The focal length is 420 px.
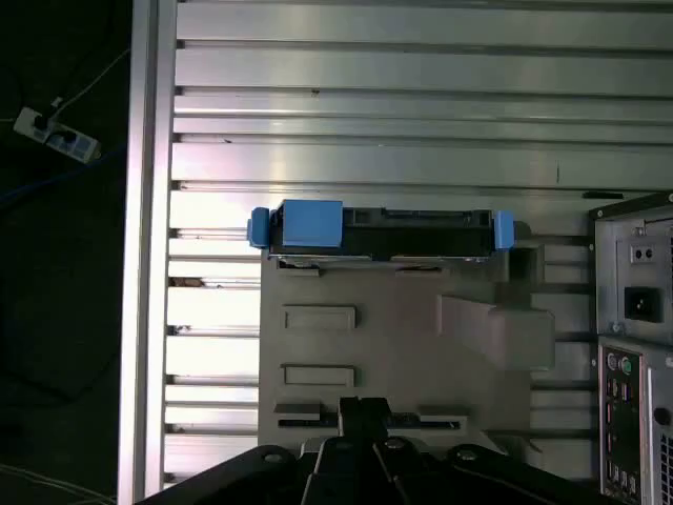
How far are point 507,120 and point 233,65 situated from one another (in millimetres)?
231

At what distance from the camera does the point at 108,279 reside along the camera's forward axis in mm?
1126

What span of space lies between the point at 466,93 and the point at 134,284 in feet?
1.029

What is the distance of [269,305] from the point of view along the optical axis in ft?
1.079

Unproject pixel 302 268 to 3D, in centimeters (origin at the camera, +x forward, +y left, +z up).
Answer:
(29.5, 2.2, -0.8)

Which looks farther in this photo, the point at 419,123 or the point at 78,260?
the point at 78,260

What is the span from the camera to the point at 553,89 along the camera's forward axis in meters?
0.343

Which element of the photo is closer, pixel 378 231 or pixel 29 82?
pixel 378 231

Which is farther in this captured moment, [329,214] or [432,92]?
[432,92]

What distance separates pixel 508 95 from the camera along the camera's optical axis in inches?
13.51

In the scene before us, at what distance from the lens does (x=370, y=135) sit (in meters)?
0.343

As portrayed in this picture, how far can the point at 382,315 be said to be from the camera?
0.328 m

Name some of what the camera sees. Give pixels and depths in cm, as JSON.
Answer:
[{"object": "disk", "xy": [379, 235], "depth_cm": 18.6}, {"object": "grey tray", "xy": [401, 337], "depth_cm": 32.8}, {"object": "ribbed aluminium table", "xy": [421, 94], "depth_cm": 34.4}]

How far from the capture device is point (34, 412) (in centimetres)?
111.5

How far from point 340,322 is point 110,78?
3.872 feet

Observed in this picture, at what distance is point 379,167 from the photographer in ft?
1.121

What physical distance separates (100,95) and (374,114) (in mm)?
1111

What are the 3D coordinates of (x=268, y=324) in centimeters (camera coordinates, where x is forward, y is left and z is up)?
(32.8, 5.1, -5.3)
